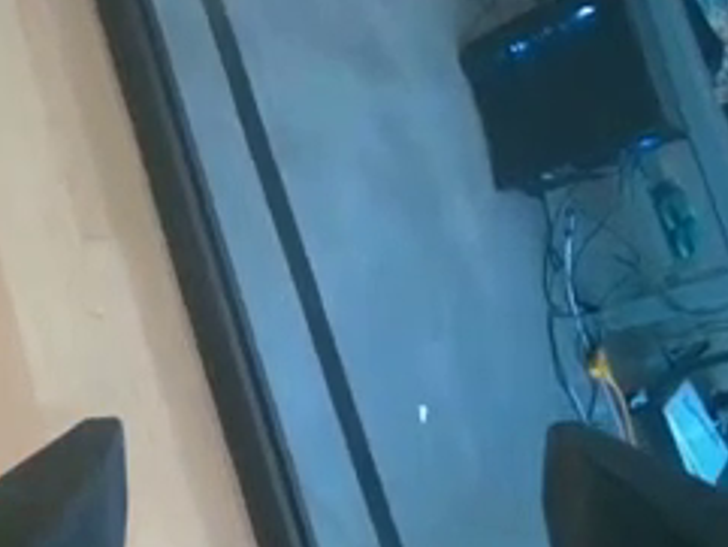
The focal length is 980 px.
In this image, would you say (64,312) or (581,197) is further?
(581,197)

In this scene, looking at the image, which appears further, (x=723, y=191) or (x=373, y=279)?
(x=723, y=191)

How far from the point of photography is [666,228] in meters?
3.372

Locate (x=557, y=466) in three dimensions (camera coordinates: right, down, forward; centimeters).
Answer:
(2.0, 2.1, 10.8)

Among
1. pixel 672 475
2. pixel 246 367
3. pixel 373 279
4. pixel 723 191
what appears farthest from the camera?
pixel 723 191

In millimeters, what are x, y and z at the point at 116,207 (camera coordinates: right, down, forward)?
(-117, -31, 458)

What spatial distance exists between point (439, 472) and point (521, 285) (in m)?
0.835

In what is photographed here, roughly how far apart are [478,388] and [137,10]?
7.087 ft

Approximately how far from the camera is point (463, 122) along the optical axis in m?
2.991

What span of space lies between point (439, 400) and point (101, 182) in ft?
6.557

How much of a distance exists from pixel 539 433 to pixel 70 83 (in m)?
2.438

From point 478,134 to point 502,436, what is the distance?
954 millimetres

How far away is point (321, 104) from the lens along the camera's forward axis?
93.66 inches

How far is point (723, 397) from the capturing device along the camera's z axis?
11.280ft

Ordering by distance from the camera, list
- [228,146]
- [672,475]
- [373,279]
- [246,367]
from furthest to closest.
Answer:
[373,279]
[228,146]
[246,367]
[672,475]

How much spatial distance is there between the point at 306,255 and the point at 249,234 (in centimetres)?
17.3

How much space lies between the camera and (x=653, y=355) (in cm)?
342.4

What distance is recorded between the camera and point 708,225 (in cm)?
330.6

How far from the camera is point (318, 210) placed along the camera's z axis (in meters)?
2.232

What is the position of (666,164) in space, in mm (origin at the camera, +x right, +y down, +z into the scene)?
(974, -352, 3367)

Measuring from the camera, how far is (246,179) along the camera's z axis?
2.068 meters

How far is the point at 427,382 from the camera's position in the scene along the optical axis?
2376mm

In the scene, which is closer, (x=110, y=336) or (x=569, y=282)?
(x=110, y=336)
